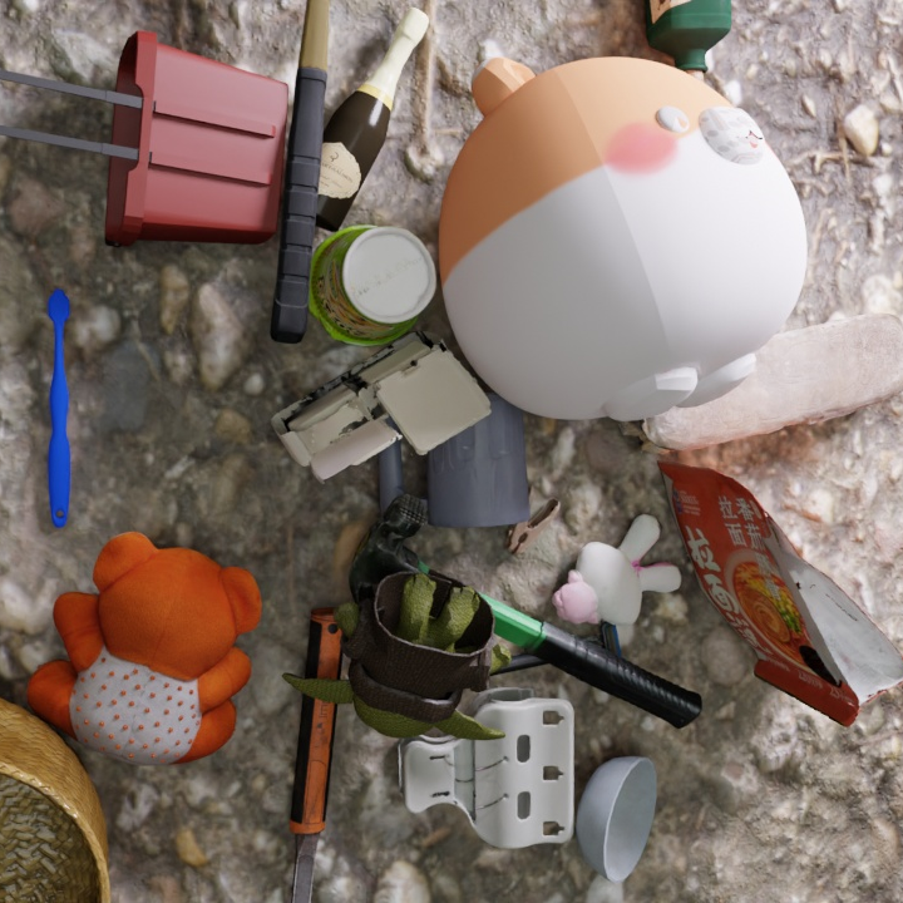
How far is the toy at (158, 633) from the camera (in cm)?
87.9
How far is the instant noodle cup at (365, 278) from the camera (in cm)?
88.3
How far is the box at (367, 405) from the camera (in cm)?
85.3
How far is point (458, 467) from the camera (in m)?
0.888
